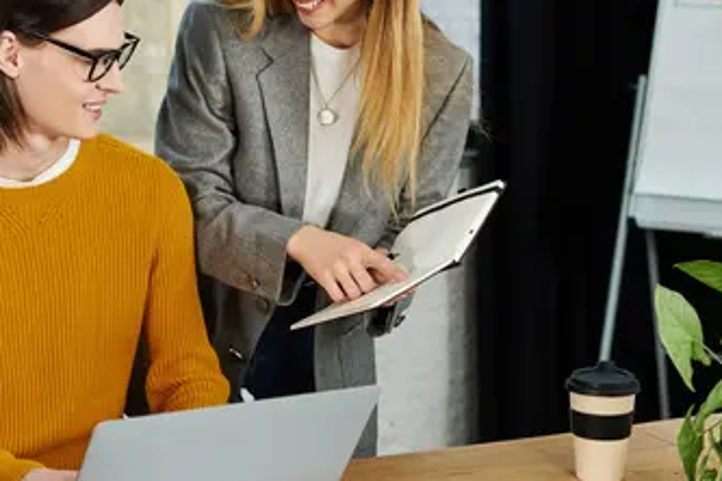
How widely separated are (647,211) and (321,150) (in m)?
1.51

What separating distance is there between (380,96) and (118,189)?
0.38 m

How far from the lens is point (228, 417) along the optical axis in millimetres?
1579

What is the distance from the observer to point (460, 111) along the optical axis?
2.41 metres

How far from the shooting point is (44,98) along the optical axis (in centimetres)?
203

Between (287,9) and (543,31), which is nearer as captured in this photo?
(287,9)

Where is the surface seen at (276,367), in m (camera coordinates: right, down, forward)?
(-0.12, 0.18, 2.49)

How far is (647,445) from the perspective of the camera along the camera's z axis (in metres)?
2.16

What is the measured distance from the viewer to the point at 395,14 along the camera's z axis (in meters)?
2.29

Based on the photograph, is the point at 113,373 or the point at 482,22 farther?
the point at 482,22

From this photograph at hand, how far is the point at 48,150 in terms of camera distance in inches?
83.2

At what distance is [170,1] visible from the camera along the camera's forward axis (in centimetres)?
375

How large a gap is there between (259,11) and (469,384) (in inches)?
81.8

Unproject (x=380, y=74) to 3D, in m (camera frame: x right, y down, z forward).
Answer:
(0.03, -0.22, 2.31)

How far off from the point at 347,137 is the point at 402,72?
0.13 meters

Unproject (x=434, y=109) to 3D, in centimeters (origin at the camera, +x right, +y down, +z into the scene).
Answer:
(10, -18, 239)

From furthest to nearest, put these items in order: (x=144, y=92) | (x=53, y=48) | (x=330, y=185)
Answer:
(x=144, y=92) → (x=330, y=185) → (x=53, y=48)

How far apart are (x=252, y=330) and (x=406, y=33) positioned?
441mm

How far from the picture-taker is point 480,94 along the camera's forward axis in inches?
161

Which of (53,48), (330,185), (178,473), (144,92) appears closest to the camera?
(178,473)

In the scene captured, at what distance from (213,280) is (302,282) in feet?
0.44

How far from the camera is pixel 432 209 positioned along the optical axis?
7.21ft
